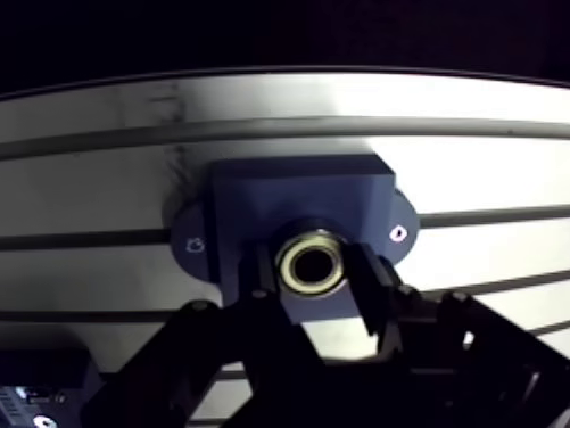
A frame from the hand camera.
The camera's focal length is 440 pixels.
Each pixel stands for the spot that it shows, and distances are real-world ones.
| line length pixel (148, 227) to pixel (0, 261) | 9cm |
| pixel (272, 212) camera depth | 18cm |
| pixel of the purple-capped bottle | not found |
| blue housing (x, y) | (297, 194) |
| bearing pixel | (314, 264) |
